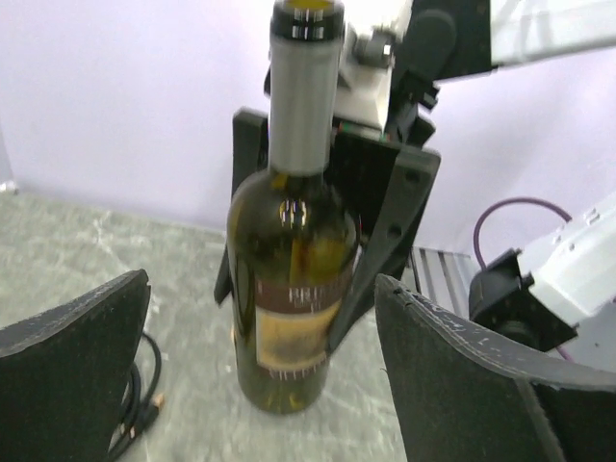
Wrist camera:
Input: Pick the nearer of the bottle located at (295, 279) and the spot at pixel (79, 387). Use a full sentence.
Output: Checking the bottle located at (295, 279) against the spot at pixel (79, 387), the one with less depth is the spot at pixel (79, 387).
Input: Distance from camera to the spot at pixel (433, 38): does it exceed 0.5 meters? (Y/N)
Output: N
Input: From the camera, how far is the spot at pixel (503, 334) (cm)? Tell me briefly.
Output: The spot at pixel (503, 334) sits 34.6 centimeters from the camera.
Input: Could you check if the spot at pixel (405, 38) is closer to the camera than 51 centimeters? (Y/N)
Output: Y
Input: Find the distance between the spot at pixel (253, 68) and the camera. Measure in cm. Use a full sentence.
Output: The spot at pixel (253, 68) appears at a camera distance of 57.8 centimeters.
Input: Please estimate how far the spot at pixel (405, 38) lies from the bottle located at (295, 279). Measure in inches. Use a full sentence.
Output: Measured point to point, the spot at pixel (405, 38) and the bottle located at (295, 279) are 6.7 inches apart.
